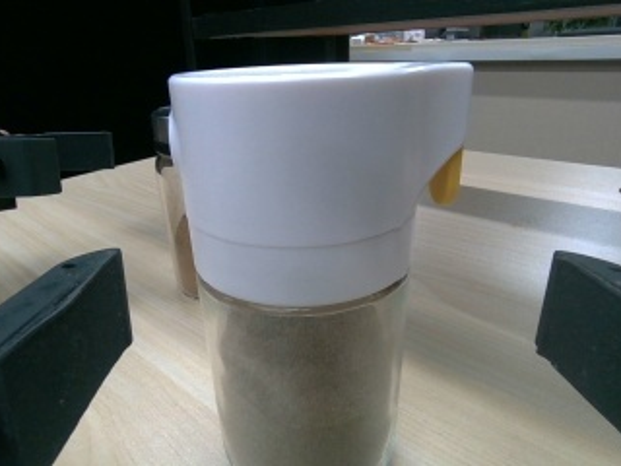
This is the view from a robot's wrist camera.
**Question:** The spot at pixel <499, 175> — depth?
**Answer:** 57.4 cm

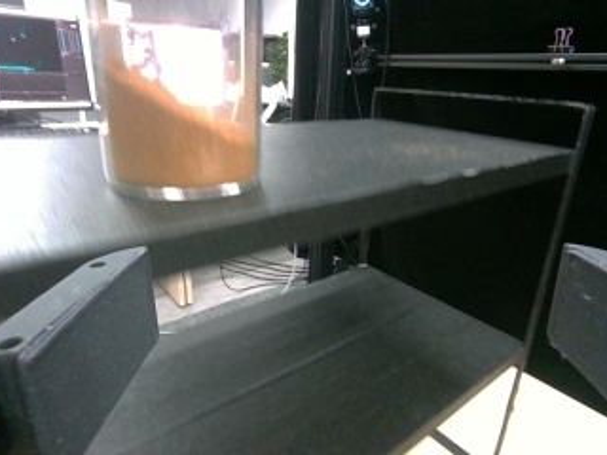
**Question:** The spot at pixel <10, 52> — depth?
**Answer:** 153.2 cm

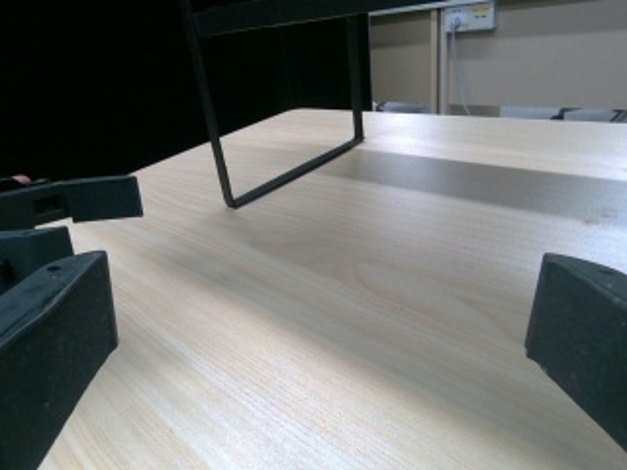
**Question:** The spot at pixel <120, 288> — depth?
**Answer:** 38.1 cm

